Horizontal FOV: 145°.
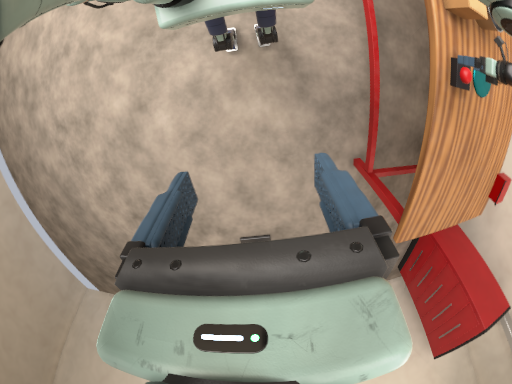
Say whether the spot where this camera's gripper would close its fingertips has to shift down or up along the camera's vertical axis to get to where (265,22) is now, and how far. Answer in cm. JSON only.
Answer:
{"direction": "up", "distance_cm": 60.5}

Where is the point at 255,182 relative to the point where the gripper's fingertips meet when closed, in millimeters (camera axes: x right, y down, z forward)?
(-1, -64, 1447)

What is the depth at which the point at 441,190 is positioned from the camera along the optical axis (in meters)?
0.677

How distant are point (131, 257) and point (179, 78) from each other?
139.8 centimetres

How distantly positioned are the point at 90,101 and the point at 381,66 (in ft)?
7.352

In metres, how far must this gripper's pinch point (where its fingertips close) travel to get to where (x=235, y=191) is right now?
1.504

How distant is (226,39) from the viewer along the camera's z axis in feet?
2.207

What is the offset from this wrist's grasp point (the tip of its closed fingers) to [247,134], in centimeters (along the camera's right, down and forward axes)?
(-5.6, -39.0, 122.3)

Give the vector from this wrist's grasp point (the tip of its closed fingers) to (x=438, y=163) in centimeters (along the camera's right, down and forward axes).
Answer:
(76.7, -10.8, 44.6)

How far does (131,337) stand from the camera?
4.0 cm

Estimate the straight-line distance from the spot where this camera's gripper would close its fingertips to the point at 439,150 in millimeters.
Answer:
864

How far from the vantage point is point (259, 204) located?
5.657ft

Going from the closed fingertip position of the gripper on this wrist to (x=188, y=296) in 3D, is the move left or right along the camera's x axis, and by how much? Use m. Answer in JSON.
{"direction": "left", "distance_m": 0.018}

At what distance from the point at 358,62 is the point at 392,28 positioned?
1.422ft

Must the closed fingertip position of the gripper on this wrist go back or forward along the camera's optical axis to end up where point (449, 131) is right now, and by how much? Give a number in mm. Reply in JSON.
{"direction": "forward", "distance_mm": 364}

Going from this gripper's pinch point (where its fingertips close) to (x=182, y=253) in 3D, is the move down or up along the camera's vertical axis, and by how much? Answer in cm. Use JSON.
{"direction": "down", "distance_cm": 3.3}

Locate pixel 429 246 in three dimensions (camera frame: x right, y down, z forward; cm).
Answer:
(203.4, 63.9, 170.1)

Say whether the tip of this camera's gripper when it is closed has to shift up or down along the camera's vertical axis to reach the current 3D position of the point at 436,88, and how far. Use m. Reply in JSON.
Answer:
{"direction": "up", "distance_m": 0.350}

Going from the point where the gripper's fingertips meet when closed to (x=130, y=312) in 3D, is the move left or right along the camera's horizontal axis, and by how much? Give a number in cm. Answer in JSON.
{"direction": "left", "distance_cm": 3.6}

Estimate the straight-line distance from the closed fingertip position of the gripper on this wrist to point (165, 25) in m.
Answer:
0.475
